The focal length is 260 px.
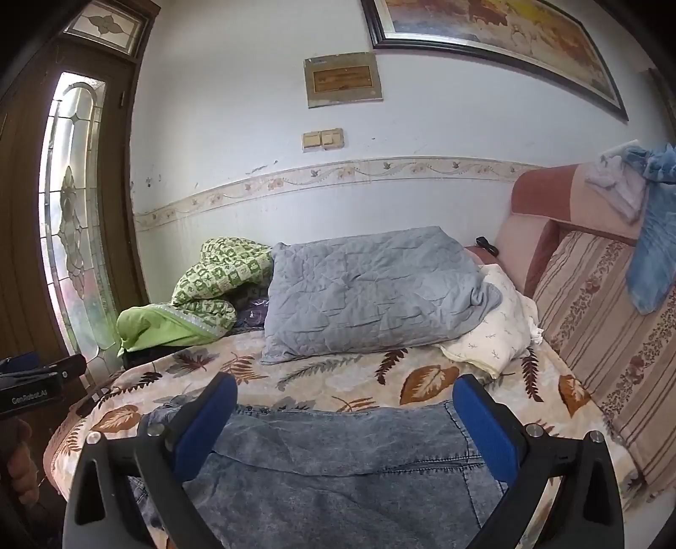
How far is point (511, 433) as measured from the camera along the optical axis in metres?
0.065

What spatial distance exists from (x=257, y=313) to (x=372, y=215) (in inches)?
23.34

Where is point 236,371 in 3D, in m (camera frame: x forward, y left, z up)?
(0.632, 0.282, -0.195)

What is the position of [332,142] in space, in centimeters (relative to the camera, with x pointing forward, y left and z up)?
(94.1, 4.4, 64.5)

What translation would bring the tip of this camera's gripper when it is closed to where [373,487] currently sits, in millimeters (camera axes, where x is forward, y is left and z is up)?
(156, -41, -222)

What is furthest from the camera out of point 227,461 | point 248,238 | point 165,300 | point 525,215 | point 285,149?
point 165,300

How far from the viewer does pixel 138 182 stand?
0.983m

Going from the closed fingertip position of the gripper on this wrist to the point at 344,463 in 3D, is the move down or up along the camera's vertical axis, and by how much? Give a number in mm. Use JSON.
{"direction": "down", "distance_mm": 204}

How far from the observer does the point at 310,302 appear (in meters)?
0.700

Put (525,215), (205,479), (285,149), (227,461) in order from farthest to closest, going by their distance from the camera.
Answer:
1. (285,149)
2. (525,215)
3. (227,461)
4. (205,479)

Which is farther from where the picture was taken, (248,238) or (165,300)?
(165,300)

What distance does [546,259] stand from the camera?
2.229 ft

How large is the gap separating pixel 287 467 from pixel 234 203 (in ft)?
3.507

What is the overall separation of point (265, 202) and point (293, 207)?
0.133 metres

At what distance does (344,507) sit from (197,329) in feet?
2.159

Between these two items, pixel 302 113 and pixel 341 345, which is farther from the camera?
pixel 302 113

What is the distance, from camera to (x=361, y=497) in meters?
0.270

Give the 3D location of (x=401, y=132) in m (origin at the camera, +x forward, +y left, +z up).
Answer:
(0.906, -0.245, 0.691)

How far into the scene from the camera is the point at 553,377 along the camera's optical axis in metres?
0.418

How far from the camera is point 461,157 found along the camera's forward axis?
0.913 meters

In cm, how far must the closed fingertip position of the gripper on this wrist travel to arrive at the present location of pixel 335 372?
50.5

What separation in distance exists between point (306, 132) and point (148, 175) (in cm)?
90.3

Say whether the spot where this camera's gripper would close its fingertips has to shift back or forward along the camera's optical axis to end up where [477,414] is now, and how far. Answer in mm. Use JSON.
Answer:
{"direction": "back", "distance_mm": 44}

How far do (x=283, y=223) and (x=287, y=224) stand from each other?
0.067 feet

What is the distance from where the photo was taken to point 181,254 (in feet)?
3.704

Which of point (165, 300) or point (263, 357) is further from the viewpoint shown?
point (165, 300)

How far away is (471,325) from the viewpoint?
593 millimetres
